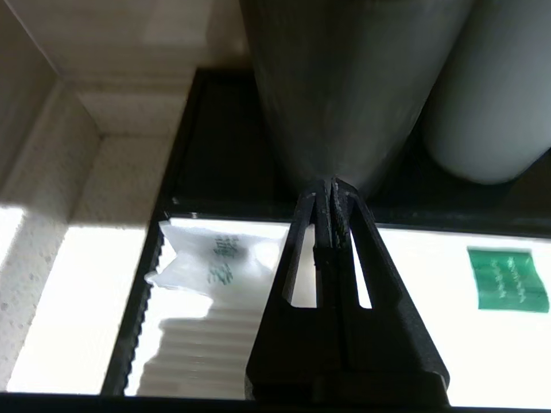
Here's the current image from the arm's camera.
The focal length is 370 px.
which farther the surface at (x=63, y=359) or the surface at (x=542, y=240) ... The surface at (x=63, y=359).
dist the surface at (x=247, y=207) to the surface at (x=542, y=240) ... 14.3 centimeters.
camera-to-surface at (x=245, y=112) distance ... 23.1 centimeters.
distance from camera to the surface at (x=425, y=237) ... 17.6 centimeters.
